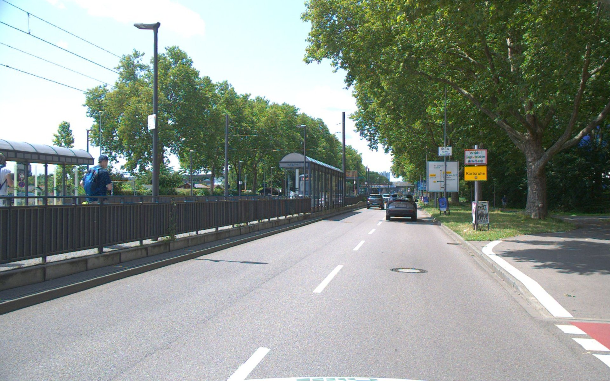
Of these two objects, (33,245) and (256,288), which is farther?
(256,288)

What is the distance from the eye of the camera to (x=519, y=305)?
7.63 meters

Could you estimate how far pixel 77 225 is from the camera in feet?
27.1

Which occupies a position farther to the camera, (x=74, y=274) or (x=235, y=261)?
(x=235, y=261)

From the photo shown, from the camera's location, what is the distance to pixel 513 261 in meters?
11.6

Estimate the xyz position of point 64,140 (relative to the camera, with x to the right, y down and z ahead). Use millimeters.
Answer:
(-25000, -4559, 52369)

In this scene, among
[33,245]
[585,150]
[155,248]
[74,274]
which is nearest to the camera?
[33,245]

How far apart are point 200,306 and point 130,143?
5500cm

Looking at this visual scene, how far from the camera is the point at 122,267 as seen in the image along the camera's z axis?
902cm

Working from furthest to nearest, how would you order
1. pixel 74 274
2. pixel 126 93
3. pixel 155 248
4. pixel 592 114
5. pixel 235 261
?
pixel 126 93
pixel 592 114
pixel 235 261
pixel 155 248
pixel 74 274

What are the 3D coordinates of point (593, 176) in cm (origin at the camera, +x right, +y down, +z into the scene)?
(2759, -99, 4983)

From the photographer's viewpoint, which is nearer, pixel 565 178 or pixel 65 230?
pixel 65 230

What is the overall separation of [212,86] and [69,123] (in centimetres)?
1842

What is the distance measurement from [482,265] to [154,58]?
8.62 metres

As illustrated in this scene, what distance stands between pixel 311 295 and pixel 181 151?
57.4 metres

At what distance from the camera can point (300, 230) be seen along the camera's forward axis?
21171 millimetres

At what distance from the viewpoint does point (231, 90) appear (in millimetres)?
79745

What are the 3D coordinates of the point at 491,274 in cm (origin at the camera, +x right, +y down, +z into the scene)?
(371, 169, 1049)

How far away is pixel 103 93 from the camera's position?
6208 cm

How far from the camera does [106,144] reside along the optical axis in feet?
205

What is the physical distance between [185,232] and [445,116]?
1046 inches

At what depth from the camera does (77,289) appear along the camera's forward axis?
24.1 feet

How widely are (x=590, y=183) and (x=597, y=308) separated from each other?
4586 centimetres
